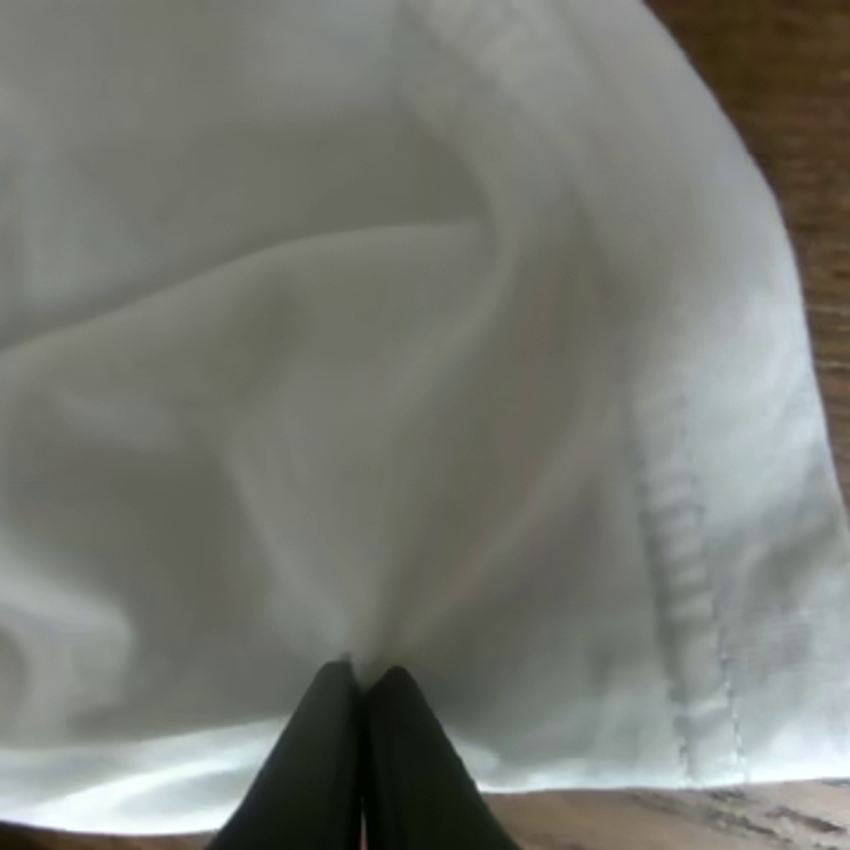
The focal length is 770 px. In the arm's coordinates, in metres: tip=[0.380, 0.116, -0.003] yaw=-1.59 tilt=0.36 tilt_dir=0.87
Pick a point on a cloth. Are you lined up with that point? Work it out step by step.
Cloth: pixel (204, 426)
Where the gripper would land: (373, 677)
Offset right in the picture ~ -0.024 m
Offset up in the picture ~ 0.032 m
Picture right, in the arm's axes = (cos(yaw), sin(yaw)) = (cos(-1.59), sin(-1.59)) = (-0.019, -1.000)
Picture up, in the arm's axes = (-sin(yaw), cos(yaw)) = (1.000, -0.019)
Move = offset right * picture right + offset up * picture up = -0.024 * (-0.019, -1.000) + 0.032 * (1.000, -0.019) = (0.032, 0.023) m
New position = tip + move = (0.380, 0.116) + (0.032, 0.023) = (0.412, 0.139) m
Length of the move = sqrt(0.032**2 + 0.023**2) = 0.039 m
Lined up (within 0.02 m)? 0.039 >= 0.02, so no
